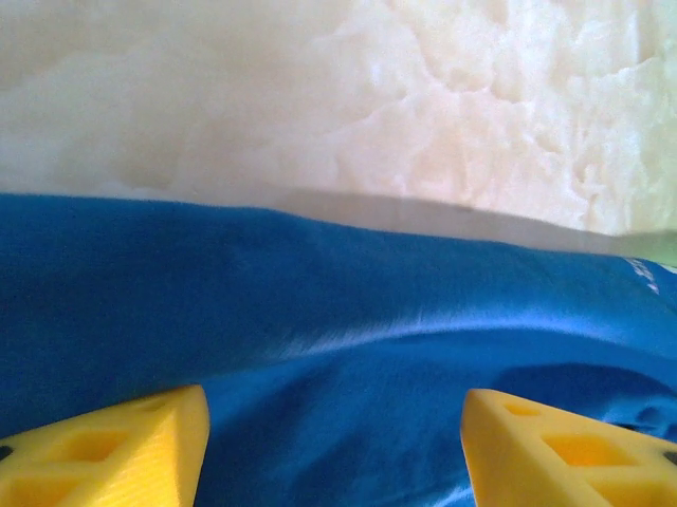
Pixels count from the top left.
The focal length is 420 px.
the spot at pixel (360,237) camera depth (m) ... 0.121
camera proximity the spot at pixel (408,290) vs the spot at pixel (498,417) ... spot at pixel (498,417)
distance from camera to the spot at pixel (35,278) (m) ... 0.077
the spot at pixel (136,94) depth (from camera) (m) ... 0.088
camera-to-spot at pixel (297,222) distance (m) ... 0.109
